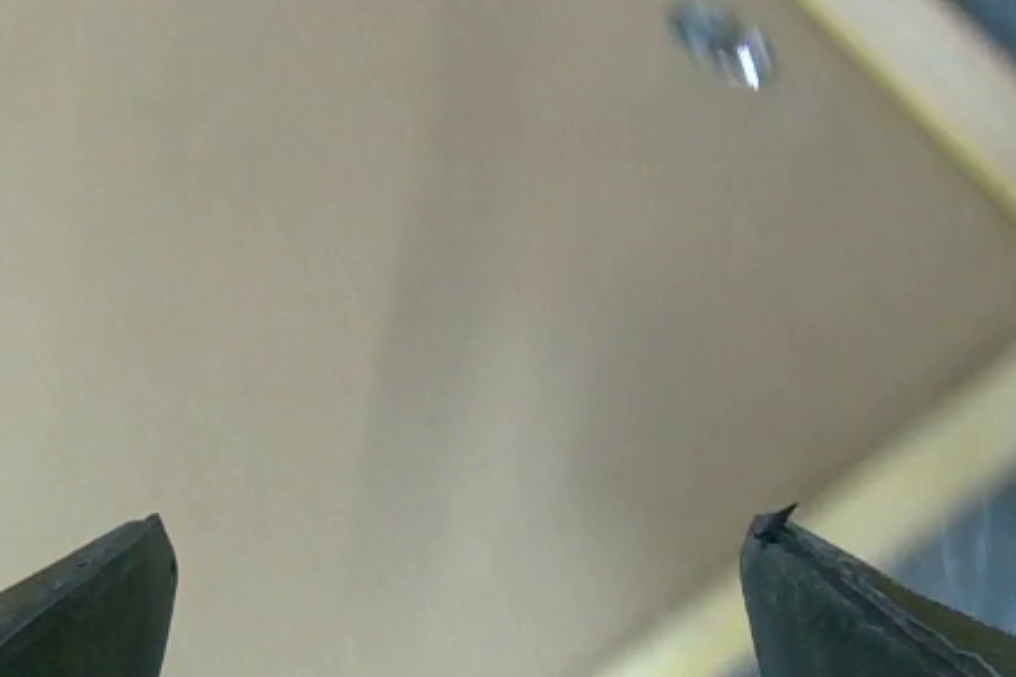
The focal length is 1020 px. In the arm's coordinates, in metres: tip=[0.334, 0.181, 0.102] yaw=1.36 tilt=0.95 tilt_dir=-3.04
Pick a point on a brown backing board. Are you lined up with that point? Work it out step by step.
Brown backing board: pixel (246, 214)
Where the gripper would land if lowered straight down: (613, 502)
Error right in the image ≈ -0.098 m
Error up in the image ≈ 0.073 m
Image right, in the arm's axes = (cos(yaw), sin(yaw)) = (cos(1.36), sin(1.36)) = (0.209, 0.978)
Image up, in the arm's axes = (-sin(yaw), cos(yaw)) = (-0.978, 0.209)
Move = error right · image right + error up · image up = -0.098 · (0.209, 0.978) + 0.073 · (-0.978, 0.209) = (-0.092, -0.081) m
Goal = tip + move = (0.334, 0.181) + (-0.092, -0.081) = (0.242, 0.100) m
Length of the move = √((-0.092)² + (-0.081)²) = 0.123 m
Lined up (within 0.02 m)? 0.123 ≥ 0.02, so no
